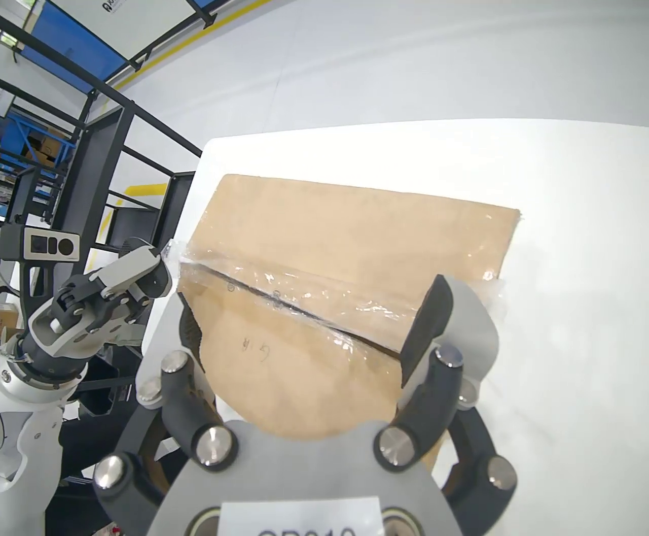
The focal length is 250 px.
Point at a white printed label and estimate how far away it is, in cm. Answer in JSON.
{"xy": [341, 516], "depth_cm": 5.2}
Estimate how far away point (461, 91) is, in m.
0.895
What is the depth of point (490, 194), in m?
0.312
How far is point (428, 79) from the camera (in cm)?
96.5
